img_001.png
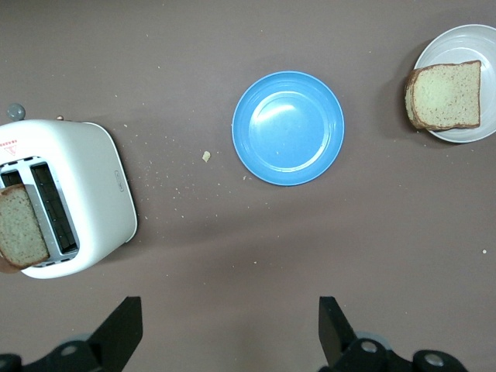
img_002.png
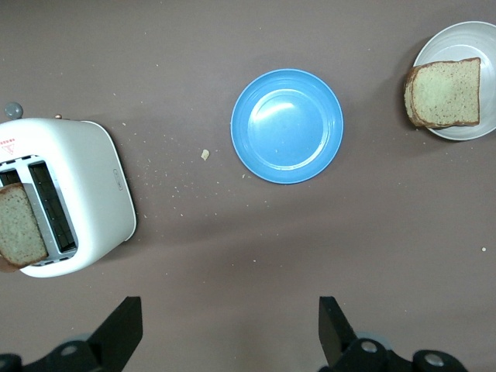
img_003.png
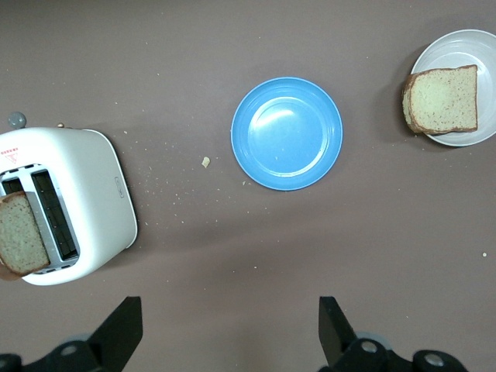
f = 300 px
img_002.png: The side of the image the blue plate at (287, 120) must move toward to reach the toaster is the left.
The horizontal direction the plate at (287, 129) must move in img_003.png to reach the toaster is left.
